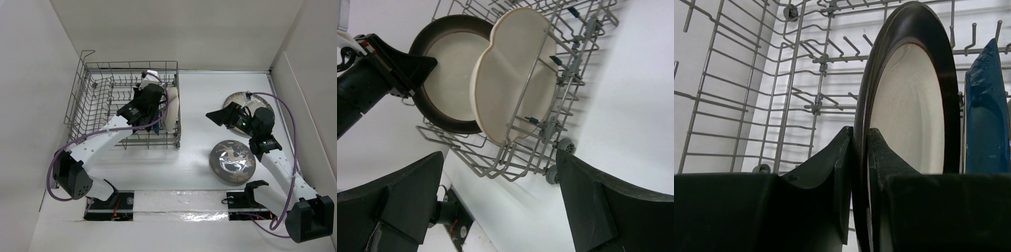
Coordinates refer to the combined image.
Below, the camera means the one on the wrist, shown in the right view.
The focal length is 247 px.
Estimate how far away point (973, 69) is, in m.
0.256
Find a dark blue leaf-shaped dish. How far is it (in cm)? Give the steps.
Position in the image: (988, 120)
Edges: (965, 106), (1007, 105)
Span in pixels = sqrt((1007 - 965)^2 + (106 - 105)^2) = 42 px
Actual span: about 3.7 cm
Distance from the camera = focal length * actual span / span in pixels = 247 * 3.7 / 42 = 21.8 cm
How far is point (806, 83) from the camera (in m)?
0.444
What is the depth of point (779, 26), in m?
0.492
